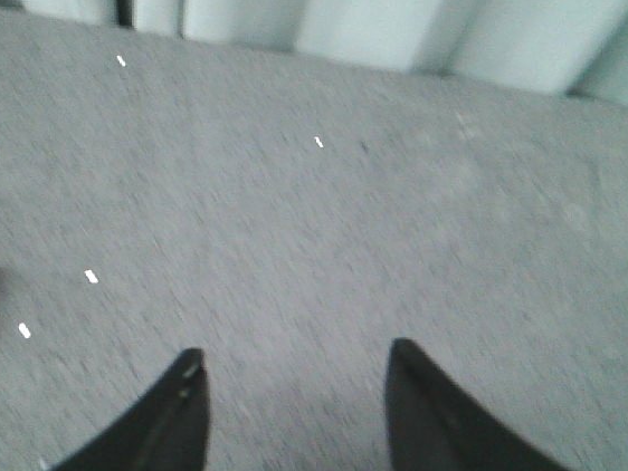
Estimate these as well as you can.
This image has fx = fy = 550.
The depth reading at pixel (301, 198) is 45.7 cm.
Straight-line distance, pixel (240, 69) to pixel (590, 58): 35.4 cm.
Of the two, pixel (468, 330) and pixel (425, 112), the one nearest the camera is pixel (468, 330).
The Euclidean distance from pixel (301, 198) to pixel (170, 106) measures 14.5 cm.
